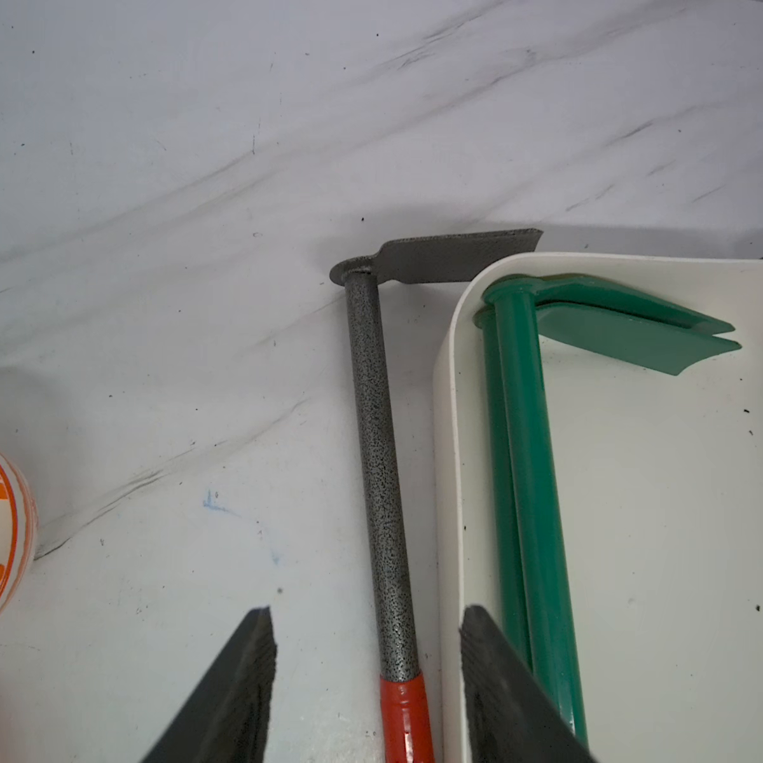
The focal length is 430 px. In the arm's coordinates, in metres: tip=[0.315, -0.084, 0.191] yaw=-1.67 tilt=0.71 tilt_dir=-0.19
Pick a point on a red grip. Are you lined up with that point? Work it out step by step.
Red grip: at (404, 697)
Where the gripper would land if it went straight down: (324, 540)
Error right in the picture ~ 0.043 m
Error up in the picture ~ -0.075 m
Picture right, in the arm's axes = (cos(yaw), sin(yaw)) = (cos(-1.67), sin(-1.67)) = (-0.099, -0.995)
Picture up, in the arm's axes = (-sin(yaw), cos(yaw)) = (0.995, -0.099)
Move = error right * picture right + error up * picture up = 0.043 * (-0.099, -0.995) + (-0.075) * (0.995, -0.099) = (-0.079, -0.035) m
New position = tip + move = (0.315, -0.084) + (-0.079, -0.035) = (0.236, -0.119) m
Length of the move = sqrt((-0.079)**2 + (-0.035)**2) = 0.086 m
Lined up (within 0.02 m)? 0.086 >= 0.02, so no
